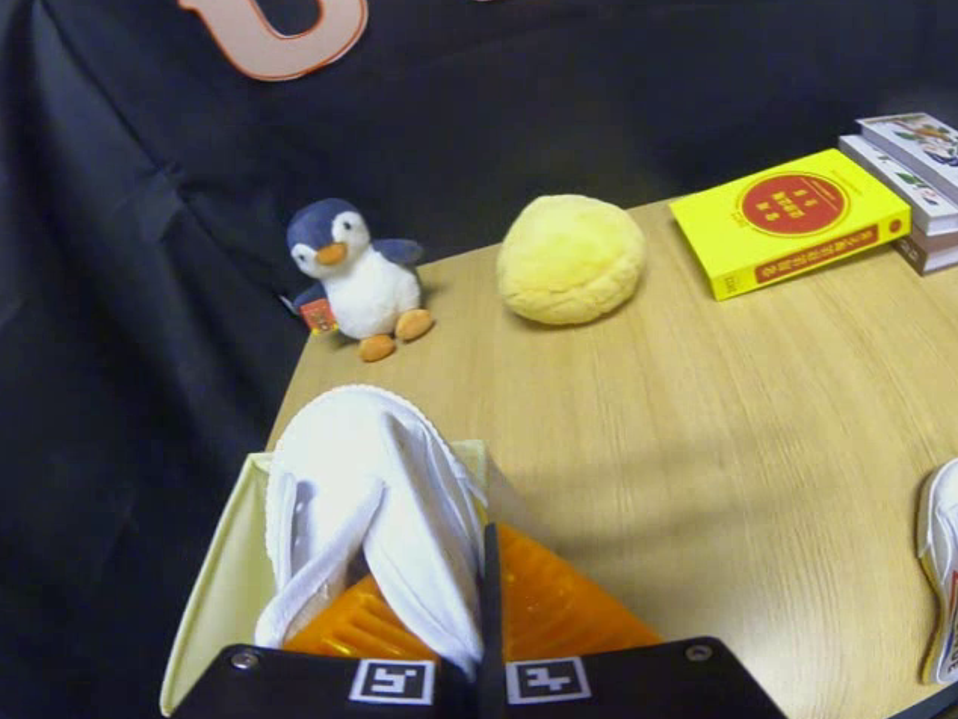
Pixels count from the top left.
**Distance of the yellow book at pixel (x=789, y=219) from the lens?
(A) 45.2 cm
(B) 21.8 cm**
(A) 45.2 cm

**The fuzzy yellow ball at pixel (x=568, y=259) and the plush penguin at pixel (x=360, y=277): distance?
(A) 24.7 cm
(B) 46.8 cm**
(A) 24.7 cm

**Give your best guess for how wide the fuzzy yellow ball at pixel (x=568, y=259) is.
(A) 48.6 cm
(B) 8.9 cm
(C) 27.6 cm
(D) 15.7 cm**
(D) 15.7 cm

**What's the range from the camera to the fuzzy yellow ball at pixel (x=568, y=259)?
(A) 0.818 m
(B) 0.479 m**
(B) 0.479 m

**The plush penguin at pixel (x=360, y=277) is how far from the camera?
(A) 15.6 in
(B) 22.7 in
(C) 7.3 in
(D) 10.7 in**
(B) 22.7 in

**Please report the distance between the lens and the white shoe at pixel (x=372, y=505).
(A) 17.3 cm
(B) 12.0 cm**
(B) 12.0 cm

